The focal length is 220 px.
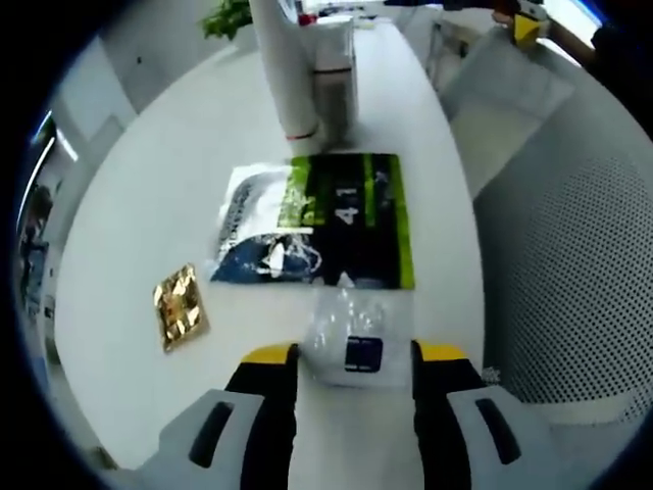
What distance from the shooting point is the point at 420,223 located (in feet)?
0.501

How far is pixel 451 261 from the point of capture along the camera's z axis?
5.52 inches

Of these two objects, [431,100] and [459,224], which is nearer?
[459,224]

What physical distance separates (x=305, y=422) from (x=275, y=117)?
0.999ft

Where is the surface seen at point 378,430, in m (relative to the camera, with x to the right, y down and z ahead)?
(0.019, 0.112, 0.101)

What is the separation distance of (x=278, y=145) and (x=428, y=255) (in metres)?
0.178

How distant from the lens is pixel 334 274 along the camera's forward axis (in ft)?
0.460

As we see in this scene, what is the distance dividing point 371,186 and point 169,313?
20.6 cm

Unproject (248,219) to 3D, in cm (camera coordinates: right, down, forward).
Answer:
(-8.0, -2.5, 16.0)

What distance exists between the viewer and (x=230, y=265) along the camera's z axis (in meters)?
0.147

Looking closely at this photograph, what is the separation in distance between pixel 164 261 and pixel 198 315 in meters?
0.077

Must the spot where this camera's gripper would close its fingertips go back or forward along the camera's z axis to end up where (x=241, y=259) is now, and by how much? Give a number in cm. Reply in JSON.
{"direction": "forward", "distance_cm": 2.3}

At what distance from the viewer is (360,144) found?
0.618 feet

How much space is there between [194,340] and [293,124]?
0.184m

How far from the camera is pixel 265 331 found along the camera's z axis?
0.130 m

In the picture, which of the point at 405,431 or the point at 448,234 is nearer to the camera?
the point at 405,431

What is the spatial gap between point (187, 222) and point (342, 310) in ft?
0.568

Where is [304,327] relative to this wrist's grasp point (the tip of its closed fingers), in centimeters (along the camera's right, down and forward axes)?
(-2.5, -0.2, 0.5)

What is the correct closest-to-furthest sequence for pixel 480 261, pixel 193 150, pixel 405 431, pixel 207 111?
pixel 405 431 → pixel 480 261 → pixel 193 150 → pixel 207 111

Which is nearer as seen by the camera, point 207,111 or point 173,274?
point 173,274

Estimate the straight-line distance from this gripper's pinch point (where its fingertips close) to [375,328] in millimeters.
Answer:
20

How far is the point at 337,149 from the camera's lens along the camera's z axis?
185 mm

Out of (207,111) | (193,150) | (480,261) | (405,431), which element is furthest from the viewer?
(207,111)

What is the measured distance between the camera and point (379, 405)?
0.354 ft

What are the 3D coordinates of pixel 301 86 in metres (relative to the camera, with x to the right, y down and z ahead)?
(-0.032, -0.113, 0.114)

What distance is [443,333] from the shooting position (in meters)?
0.123

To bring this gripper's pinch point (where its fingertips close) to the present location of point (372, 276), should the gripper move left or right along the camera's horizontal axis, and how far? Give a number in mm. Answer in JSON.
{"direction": "right", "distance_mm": 19}
